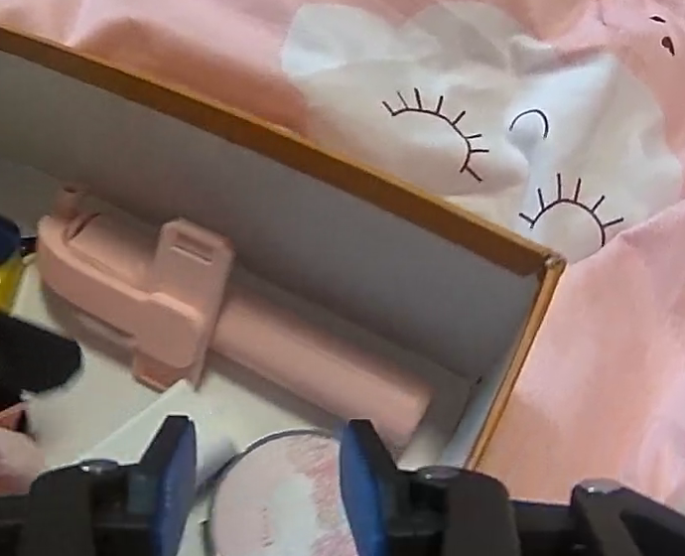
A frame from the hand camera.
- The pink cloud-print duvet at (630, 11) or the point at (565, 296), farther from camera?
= pink cloud-print duvet at (630, 11)
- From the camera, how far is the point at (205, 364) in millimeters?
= 297
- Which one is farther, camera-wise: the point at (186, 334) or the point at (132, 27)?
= point at (132, 27)
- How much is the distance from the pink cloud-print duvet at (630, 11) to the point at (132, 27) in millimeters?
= 276
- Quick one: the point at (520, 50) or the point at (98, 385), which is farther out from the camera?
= point at (520, 50)
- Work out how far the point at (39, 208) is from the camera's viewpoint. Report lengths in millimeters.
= 328
